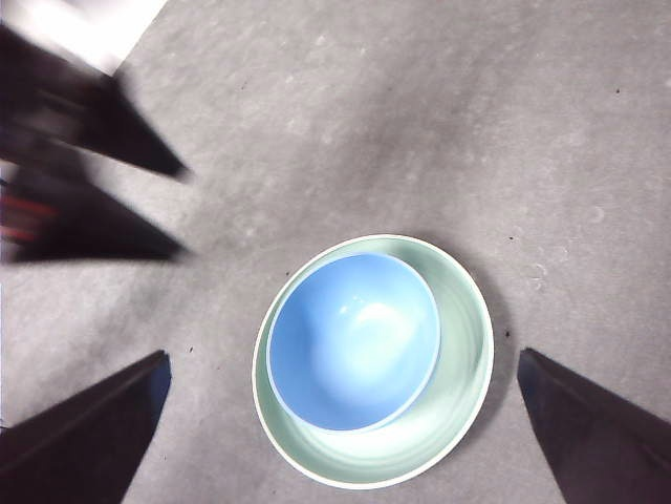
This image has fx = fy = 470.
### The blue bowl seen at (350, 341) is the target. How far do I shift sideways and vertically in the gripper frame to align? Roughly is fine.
Right by 1 cm and down by 14 cm

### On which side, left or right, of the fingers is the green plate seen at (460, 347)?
Right

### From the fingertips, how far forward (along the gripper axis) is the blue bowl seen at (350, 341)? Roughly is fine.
24 cm

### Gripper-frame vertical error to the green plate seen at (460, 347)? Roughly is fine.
Down by 13 cm

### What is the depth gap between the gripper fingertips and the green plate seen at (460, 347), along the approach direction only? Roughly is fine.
21 cm

